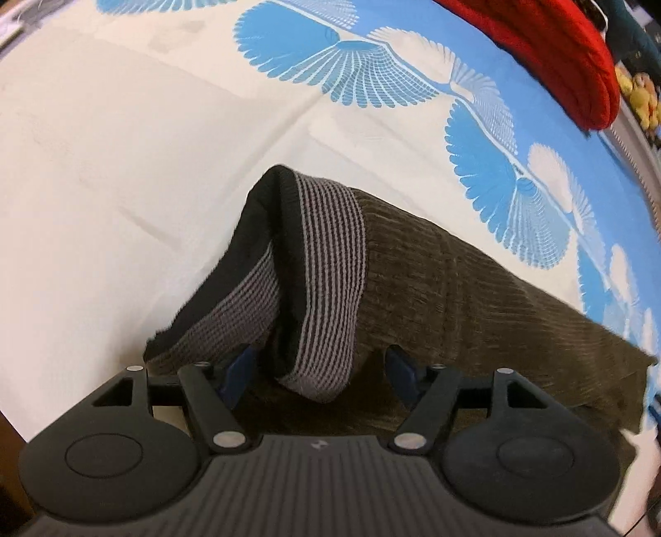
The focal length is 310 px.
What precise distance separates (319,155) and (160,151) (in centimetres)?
13.5

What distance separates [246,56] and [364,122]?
0.477ft

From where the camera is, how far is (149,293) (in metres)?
0.188

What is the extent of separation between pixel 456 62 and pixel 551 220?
289mm

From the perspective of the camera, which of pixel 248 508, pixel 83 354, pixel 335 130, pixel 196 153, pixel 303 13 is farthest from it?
pixel 303 13

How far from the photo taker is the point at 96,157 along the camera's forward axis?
19.3cm

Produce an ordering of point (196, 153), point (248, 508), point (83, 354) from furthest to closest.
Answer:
point (196, 153) > point (83, 354) > point (248, 508)

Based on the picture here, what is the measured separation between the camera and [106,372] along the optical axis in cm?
16.7

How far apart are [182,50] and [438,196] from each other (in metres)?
0.310

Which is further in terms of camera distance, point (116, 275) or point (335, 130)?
point (335, 130)

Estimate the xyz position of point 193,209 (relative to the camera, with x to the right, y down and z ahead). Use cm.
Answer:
(-9.6, -4.8, 20.9)

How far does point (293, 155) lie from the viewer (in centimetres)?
24.2

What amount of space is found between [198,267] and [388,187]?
0.172 metres

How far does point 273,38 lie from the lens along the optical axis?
0.271m

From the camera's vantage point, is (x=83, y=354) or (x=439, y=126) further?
(x=439, y=126)

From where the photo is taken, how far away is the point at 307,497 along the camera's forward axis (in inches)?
1.69

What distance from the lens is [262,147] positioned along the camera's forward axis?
236 millimetres

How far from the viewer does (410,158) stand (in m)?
0.279

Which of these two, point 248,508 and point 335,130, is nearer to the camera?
point 248,508

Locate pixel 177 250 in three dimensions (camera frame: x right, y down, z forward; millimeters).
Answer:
(-103, -17, 200)

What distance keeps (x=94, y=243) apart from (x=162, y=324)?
8.4 centimetres

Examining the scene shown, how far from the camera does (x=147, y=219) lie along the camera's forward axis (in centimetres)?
19.8

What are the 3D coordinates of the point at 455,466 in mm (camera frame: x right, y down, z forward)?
(27, 38, 49)
